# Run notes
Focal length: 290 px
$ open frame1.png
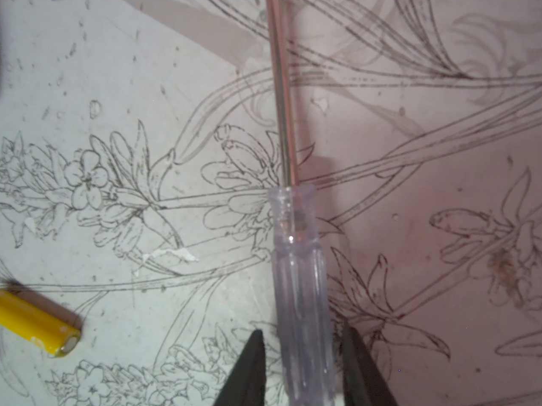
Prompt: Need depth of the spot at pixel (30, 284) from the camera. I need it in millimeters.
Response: Roughly 142mm.

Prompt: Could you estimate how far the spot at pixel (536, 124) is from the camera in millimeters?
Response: Roughly 72mm.

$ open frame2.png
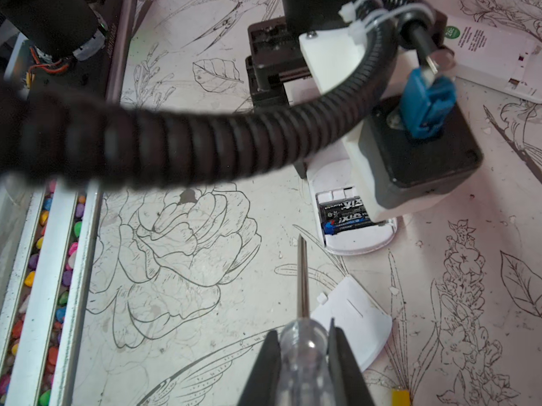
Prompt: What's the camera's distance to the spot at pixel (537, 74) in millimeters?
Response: Roughly 214mm.

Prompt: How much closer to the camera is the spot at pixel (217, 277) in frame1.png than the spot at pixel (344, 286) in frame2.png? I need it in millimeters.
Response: 86mm.

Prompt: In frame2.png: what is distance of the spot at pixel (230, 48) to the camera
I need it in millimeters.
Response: Roughly 295mm.

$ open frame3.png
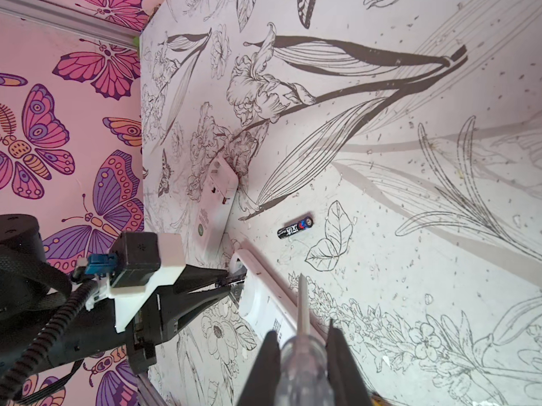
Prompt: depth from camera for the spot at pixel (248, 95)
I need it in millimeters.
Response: Roughly 331mm.

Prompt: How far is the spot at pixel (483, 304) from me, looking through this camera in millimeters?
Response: Roughly 155mm.

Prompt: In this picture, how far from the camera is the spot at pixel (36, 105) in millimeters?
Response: Roughly 619mm.

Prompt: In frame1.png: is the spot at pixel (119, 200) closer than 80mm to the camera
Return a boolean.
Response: False

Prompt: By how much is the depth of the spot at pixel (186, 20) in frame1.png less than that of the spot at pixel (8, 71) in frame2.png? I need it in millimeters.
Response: 231mm.

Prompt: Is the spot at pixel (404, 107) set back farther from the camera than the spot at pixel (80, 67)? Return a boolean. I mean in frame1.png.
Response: False

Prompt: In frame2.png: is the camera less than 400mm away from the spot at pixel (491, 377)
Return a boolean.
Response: True

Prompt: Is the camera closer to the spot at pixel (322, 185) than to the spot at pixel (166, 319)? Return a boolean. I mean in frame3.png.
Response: True

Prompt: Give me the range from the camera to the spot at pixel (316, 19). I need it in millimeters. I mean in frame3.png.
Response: Roughly 242mm.

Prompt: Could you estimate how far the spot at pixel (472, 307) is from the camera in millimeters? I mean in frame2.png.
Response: Roughly 180mm.

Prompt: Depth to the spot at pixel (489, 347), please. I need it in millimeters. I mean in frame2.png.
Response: Roughly 171mm.

